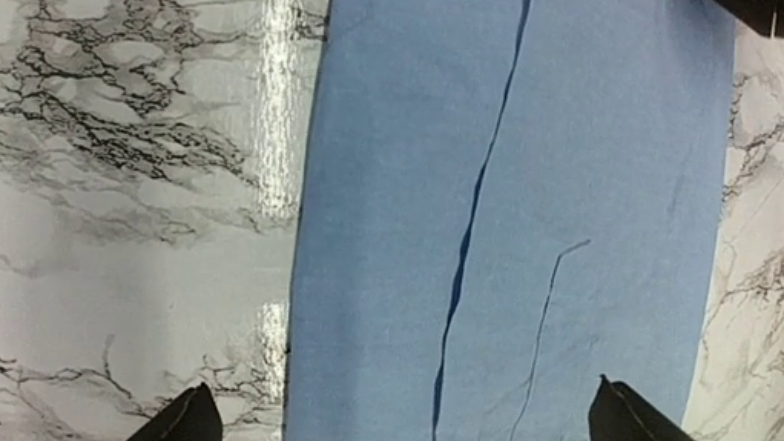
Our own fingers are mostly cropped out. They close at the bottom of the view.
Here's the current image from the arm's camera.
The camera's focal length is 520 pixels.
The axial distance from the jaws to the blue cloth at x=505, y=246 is 0.132 meters.
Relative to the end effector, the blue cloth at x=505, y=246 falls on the right.
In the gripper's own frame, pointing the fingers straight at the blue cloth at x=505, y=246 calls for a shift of 0.047 meters right and 0.051 meters down.
